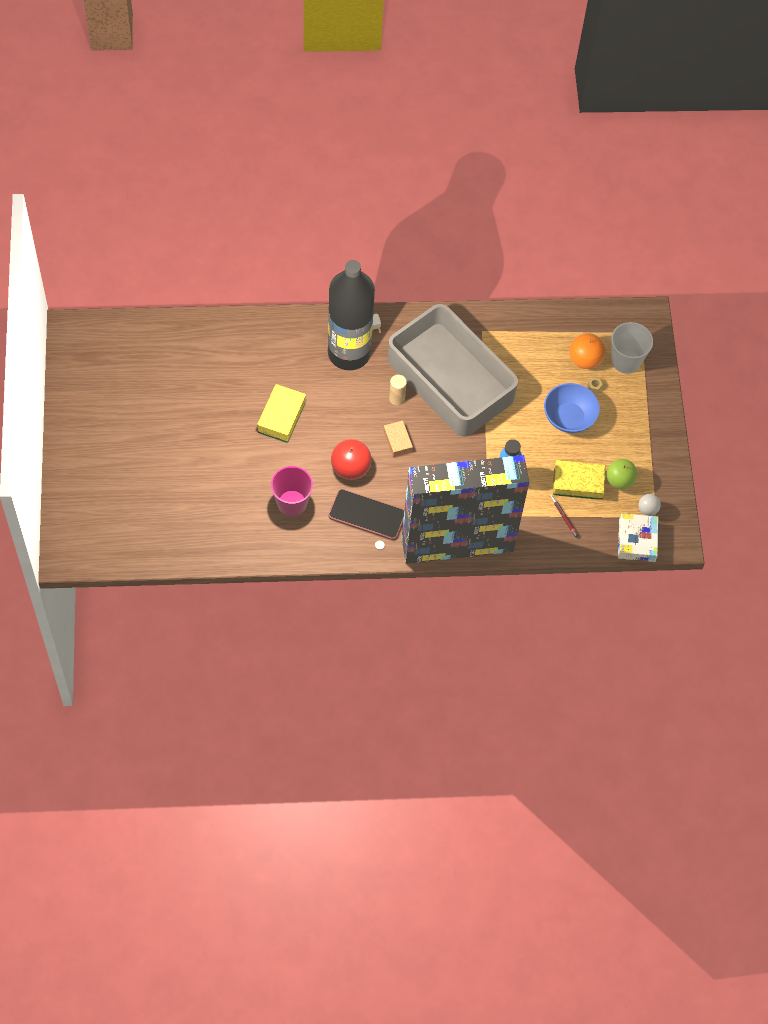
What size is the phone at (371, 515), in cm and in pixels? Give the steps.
Real size ≈ 14.1 cm
Edge pixels: (333, 503), (401, 525)
Apparent size = √((401 - 333)² + (525 - 503)²) = 71 px
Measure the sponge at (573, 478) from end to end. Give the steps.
Real size ≈ 9.8 cm
Edge pixels: (554, 477), (604, 482)
Apparent size = √((604 - 554)² + (482 - 477)²) = 50 px
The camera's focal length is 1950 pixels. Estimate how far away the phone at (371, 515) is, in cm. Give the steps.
Distance from the camera = focal length · real size / apparent size = 1950 · 14.1 / 71 = 387.3 cm
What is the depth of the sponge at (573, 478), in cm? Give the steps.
Distance from the camera = focal length · real size / apparent size = 1950 · 9.8 / 50 = 382.2 cm
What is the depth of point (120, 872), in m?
4.108
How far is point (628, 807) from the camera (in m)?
4.214
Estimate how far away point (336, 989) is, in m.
4.016
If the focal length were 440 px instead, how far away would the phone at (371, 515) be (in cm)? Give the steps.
Distance from the camera = focal length · real size / apparent size = 440 · 14.1 / 71 = 87.4 cm
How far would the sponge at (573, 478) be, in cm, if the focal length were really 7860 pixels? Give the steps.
Distance from the camera = focal length · real size / apparent size = 7860 · 9.8 / 50 = 1540.6 cm
